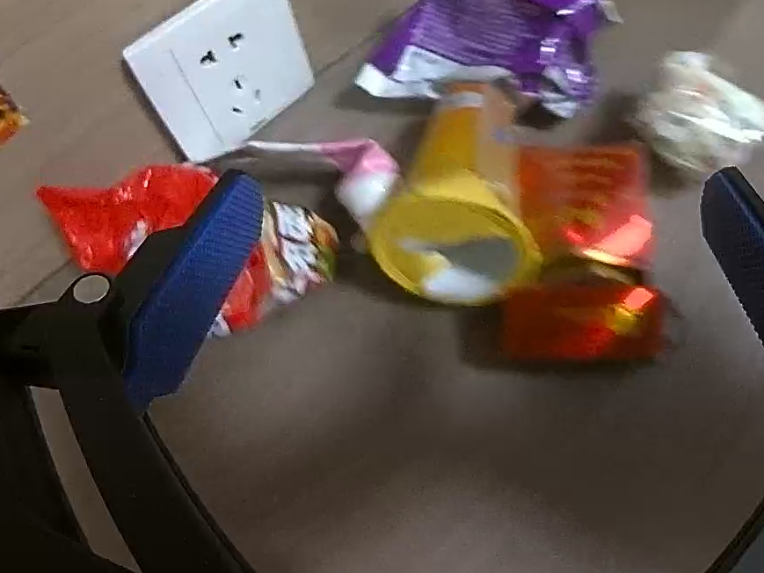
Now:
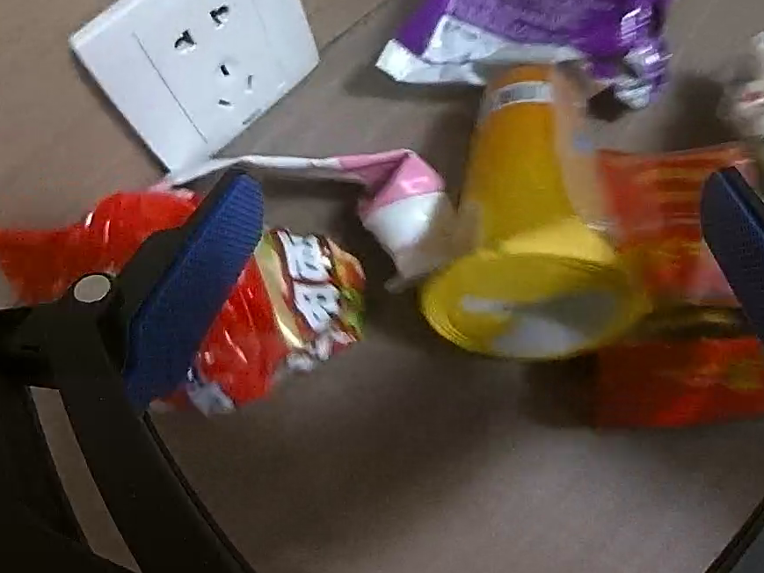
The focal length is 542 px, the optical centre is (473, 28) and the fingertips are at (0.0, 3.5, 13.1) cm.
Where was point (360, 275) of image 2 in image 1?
[334, 238]
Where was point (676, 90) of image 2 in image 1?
[601, 104]
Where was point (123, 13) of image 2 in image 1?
[163, 34]
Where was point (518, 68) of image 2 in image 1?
[460, 83]
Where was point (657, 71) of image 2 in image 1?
[583, 89]
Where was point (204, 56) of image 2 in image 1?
[223, 72]
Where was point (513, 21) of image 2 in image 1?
[464, 49]
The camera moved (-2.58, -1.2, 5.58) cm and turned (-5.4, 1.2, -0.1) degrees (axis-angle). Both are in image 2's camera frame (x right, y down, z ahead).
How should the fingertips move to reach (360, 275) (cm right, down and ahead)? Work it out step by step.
In image 1: (334, 238)
Lens distortion: noticeable, but triangulation still works here
With the camera's turn undone = (334, 238) rotated by (5.4, -1.2, 0.1) degrees = (326, 182)
Parallax in y = 182 − 275 = -93 px
Pixels from centre = 182 − 28 = 154 px
Depth = (focal length × move down − pixels from centre × move ahead) / parallax = (542 × (-1.2) − 154 × 5.58) / (-93) = (-650.4 − 859.32) / (-93) = -1509.72 / (-93) = 16.2 cm
Right of the camera ≈ -3.7 cm
Down from the camera ≈ 8.1 cm
From the fingertips = (right, down, depth) − fingertips = (-3.7, 8.1, 16.2) − (0.0, 3.5, 13.1) = (-3.7, 4.6, 3.1) cm
Between the fingers? no
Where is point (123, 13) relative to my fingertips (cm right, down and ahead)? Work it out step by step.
In image 1: (163, 34)
Lens distortion: too large to triangulate
Depth by eye ≈ 14.7 cm
Right of the camera ≈ -11.2 cm
Down from the camera ≈ -0.5 cm
From the fingertips = (right, down, depth) − fingertips = (-11.2, -0.5, 14.7) − (0.0, 3.5, 13.1) = (-11.2, -4.0, 1.6) cm
Between the fingers? no
